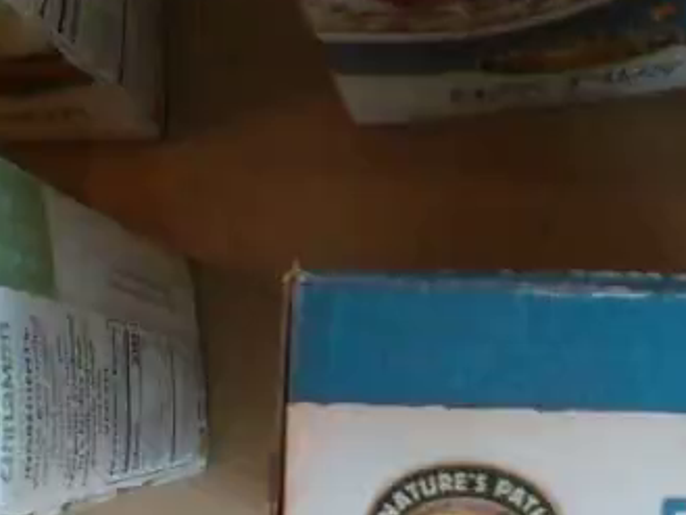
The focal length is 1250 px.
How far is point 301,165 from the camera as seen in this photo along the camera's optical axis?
1.276 ft

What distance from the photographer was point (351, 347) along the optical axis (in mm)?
186

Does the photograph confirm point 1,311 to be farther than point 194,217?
No

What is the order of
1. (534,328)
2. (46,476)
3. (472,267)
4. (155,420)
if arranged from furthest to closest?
1. (472,267)
2. (155,420)
3. (46,476)
4. (534,328)

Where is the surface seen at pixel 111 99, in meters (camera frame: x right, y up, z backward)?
(-0.062, 0.042, -0.340)

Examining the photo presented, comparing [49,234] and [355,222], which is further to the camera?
[355,222]

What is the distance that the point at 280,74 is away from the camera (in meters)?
0.39

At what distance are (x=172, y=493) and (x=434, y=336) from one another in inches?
8.58

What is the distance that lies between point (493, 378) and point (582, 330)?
0.01 meters

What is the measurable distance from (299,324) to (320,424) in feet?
0.05

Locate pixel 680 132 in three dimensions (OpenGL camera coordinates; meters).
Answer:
(0.103, 0.038, -0.384)

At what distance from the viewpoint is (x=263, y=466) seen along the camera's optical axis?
38.2 cm

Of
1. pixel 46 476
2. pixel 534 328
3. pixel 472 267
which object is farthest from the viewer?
pixel 472 267

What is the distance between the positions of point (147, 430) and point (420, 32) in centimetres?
11.3

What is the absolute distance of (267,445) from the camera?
0.38m

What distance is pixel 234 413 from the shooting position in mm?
384

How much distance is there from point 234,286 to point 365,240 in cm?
4.3

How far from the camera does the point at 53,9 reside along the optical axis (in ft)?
0.93

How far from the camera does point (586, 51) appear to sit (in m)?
0.31

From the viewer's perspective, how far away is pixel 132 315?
0.30 meters

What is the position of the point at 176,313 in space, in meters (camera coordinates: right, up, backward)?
(-0.047, -0.016, -0.352)

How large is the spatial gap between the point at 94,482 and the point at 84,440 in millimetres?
12
